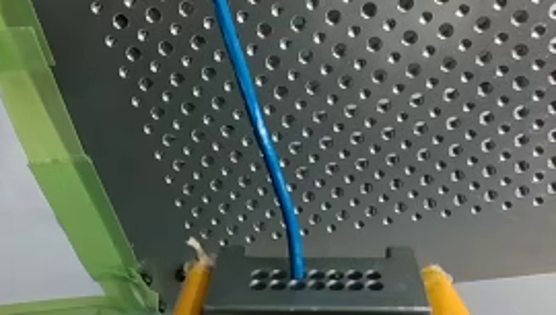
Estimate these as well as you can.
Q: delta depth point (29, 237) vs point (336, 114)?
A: 0.083 m
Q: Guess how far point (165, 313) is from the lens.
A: 0.493 m
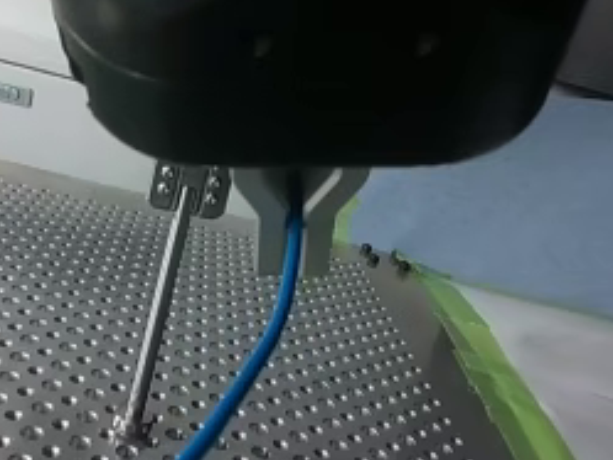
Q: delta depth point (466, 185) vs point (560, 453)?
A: 0.602 m
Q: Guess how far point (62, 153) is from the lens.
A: 1.109 m
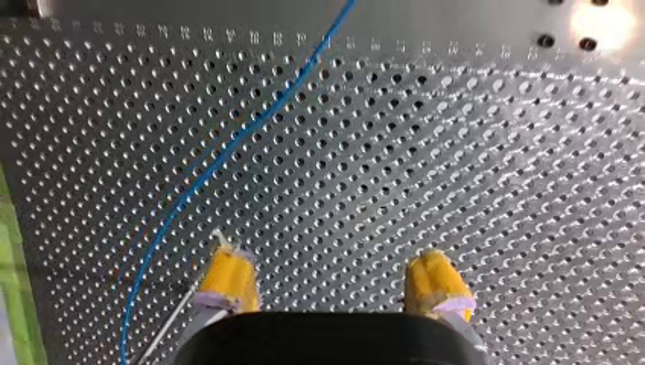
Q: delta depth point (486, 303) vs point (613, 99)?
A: 0.100 m
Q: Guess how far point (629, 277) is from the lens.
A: 0.417 m
